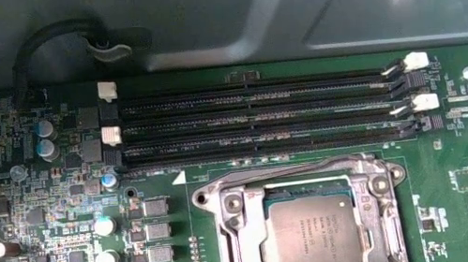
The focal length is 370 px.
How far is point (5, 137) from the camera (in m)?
0.172
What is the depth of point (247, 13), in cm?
15.0
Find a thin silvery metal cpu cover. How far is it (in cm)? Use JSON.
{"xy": [230, 226], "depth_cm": 16.5}
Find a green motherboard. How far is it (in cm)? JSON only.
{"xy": [453, 188], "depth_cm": 17.9}
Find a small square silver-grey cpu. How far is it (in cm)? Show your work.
Pixel: (314, 248)
Edges: (261, 253), (361, 242)
Span in the image = sqrt((361 - 261)^2 + (253 - 242)^2) = 101 px
Physical span: about 4.5 cm
Distance from the camera = focal length * physical span / span in the image = 370 * 4.5 / 101 = 16.5 cm
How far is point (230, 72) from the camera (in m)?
0.182
